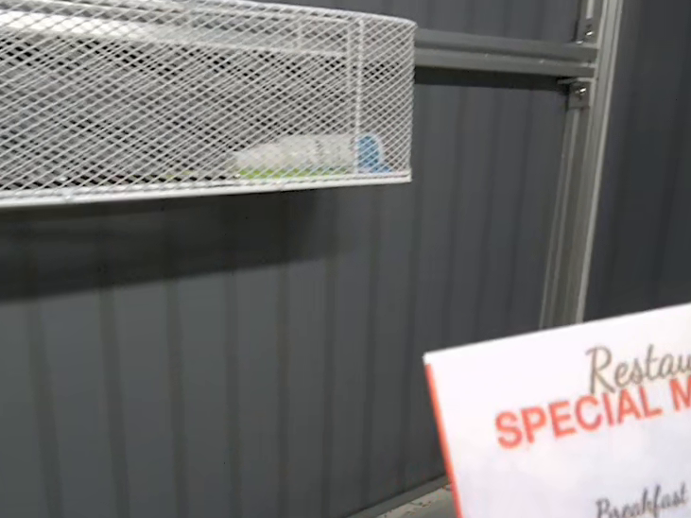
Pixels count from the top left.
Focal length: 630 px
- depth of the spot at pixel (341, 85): 17.6 in
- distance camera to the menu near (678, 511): 6.4 in
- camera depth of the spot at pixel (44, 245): 17.8 in
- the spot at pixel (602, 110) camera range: 31.9 in
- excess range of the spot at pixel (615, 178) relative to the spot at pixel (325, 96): 14.7 in
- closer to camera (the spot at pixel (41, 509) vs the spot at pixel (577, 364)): the spot at pixel (577, 364)
